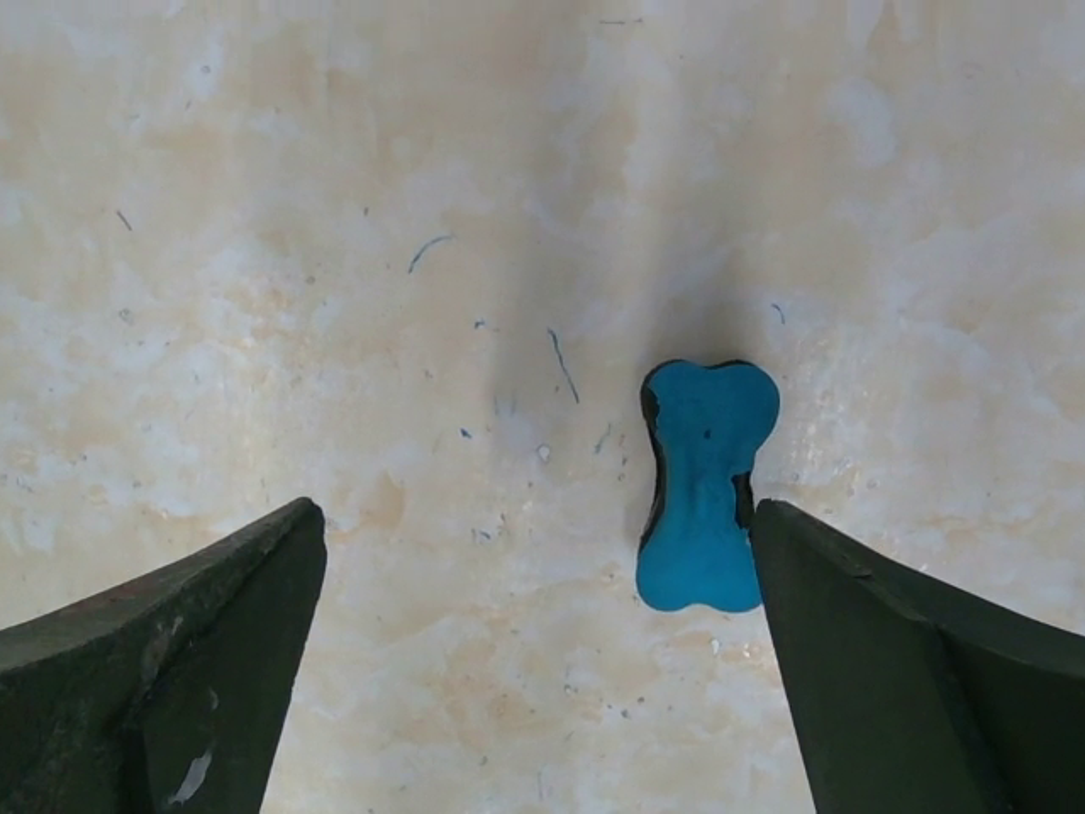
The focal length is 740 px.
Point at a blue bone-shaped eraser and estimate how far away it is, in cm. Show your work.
Location: (704, 484)
Opposite edges: (704, 604), (711, 365)
Apparent size = √((711 − 704)² + (604 − 365)²) = 239 px
Real size ≈ 6.9 cm
Depth = focal length × real size / apparent size = 740 × 6.9 / 239 = 21.4 cm
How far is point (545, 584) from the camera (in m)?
0.24
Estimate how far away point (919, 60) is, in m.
0.20
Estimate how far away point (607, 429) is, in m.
0.23
